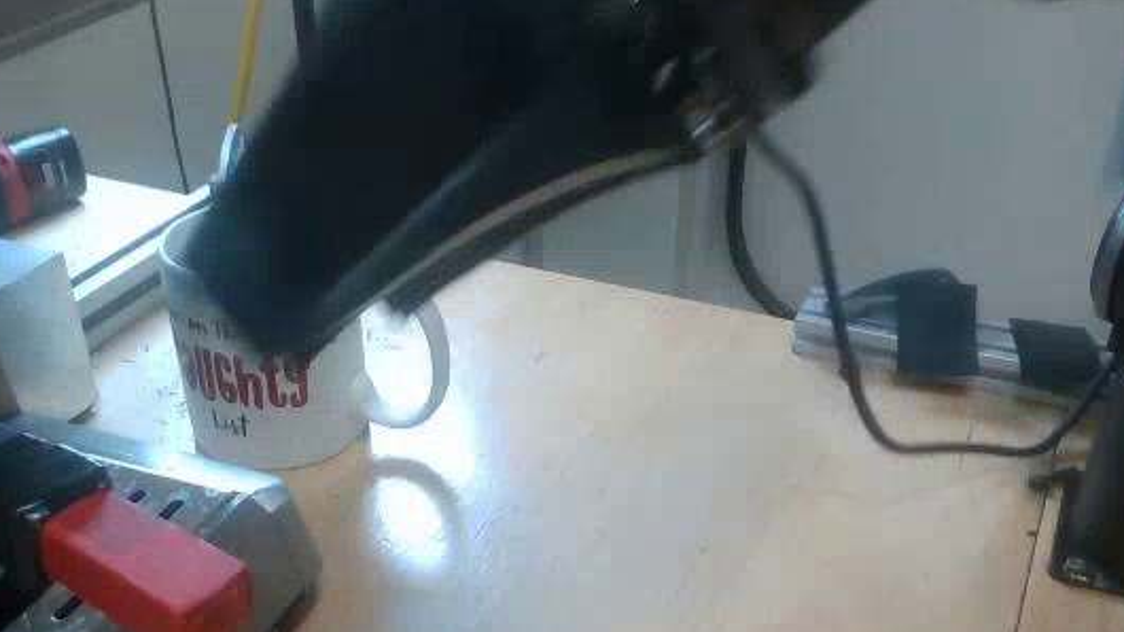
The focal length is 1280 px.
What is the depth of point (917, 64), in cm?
137.4
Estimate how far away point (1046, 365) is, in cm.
60.6
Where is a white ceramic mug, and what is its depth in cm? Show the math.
Position in the image: (291, 410)
Opposite edges: (171, 321), (425, 419)
Size in the image = √((425 - 171)² + (419 - 321)²) = 272 px
Actual size ≈ 11.4 cm
Depth = focal length · actual size / size in the image = 1280 · 11.4 / 272 = 53.6 cm
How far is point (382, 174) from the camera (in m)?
0.217
